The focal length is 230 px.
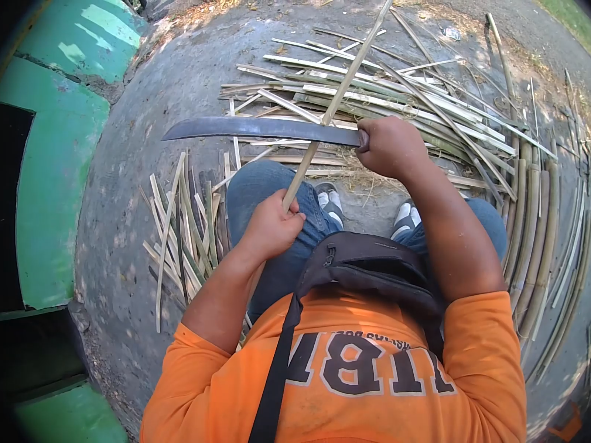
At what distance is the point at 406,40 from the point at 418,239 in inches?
41.25

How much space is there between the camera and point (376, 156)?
0.979 feet

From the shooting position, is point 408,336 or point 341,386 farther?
point 408,336

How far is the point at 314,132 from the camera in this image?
303 mm

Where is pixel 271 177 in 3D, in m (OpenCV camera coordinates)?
(-0.043, -0.078, 0.396)

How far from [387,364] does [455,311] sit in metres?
0.129

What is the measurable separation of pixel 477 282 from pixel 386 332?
14.4 centimetres

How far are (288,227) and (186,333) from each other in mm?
224

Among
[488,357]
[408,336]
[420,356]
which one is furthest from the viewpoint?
[408,336]

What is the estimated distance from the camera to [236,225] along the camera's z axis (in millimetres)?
401

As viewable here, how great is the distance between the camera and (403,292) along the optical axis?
9.92 inches

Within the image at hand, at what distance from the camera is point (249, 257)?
31.0cm

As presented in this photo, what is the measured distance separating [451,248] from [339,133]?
0.734 ft

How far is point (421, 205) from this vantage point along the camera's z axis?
0.278 metres

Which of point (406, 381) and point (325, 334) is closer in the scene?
point (406, 381)

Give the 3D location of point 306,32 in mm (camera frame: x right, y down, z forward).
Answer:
(32, -976, 867)

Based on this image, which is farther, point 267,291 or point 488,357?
point 267,291

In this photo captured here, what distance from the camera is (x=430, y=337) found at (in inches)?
11.10

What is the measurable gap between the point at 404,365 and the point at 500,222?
29.7 centimetres

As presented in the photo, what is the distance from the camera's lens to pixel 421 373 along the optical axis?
0.589 feet

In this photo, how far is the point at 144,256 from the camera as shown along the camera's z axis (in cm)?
88.3

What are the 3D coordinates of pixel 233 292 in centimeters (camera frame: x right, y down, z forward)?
(-9.0, 10.1, 30.7)

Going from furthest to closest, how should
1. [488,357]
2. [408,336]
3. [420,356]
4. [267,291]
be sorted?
[267,291], [408,336], [420,356], [488,357]
